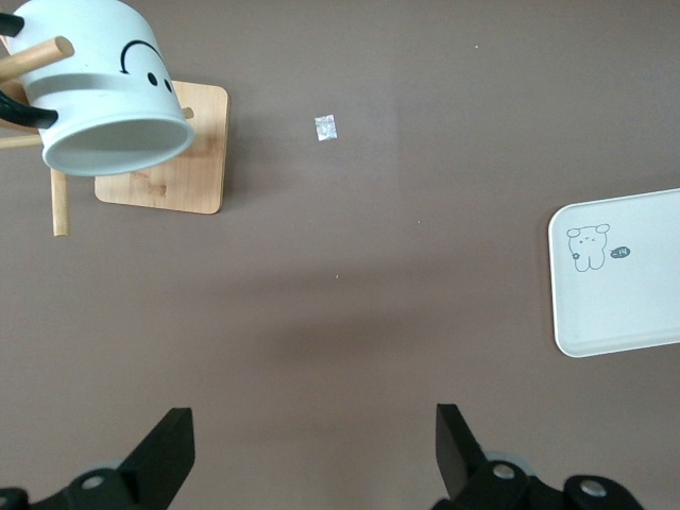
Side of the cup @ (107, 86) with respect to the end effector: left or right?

left

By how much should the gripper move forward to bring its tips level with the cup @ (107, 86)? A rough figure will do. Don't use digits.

eight centimetres

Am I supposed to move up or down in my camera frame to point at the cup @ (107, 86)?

up

